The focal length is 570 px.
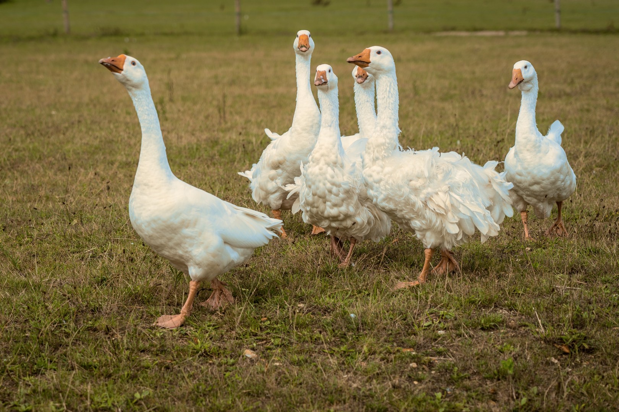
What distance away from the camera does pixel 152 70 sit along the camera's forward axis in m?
16.5

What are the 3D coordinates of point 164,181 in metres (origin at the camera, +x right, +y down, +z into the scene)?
(-1.08, -0.19, 4.23)

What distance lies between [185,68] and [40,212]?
37.2 feet

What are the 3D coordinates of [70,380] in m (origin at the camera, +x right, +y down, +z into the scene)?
(-1.50, 1.09, 3.58)

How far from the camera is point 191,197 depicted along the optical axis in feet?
13.9

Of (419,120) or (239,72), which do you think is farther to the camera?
(239,72)

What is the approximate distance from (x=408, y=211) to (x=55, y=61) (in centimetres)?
1699

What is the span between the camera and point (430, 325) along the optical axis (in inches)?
169

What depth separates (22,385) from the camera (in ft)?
11.8

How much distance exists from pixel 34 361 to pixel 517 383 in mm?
3161

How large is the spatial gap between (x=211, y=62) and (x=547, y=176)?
1437 centimetres

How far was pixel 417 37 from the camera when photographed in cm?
2447

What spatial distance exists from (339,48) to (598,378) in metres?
18.3

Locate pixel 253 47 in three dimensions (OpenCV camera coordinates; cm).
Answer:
(-213, -606, 2186)

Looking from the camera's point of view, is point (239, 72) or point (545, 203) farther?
point (239, 72)

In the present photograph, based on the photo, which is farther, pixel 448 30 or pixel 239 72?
pixel 448 30

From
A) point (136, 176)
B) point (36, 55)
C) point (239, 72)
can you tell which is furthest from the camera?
point (36, 55)

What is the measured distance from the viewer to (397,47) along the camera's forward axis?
70.8 ft

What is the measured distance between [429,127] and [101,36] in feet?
64.4

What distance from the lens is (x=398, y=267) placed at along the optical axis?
536 cm

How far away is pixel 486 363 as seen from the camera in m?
3.77

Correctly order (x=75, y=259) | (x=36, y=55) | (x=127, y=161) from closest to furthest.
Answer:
(x=75, y=259) → (x=127, y=161) → (x=36, y=55)

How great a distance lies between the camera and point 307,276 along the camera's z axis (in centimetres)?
505
